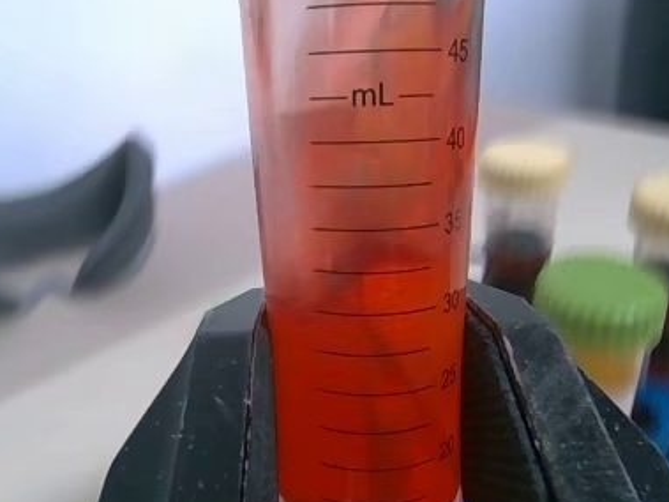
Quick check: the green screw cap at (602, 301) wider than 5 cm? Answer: No
